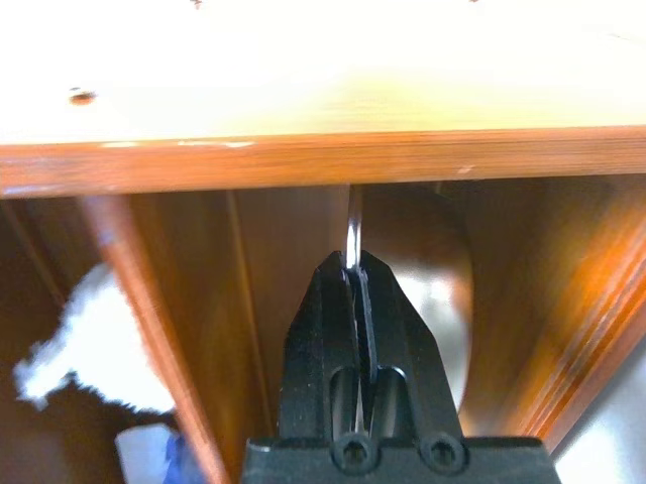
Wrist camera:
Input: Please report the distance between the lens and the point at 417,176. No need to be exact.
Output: 10 cm
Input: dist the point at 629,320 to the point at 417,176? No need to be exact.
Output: 11 cm
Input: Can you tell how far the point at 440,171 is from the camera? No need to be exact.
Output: 10 cm
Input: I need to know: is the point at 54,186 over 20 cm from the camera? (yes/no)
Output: no
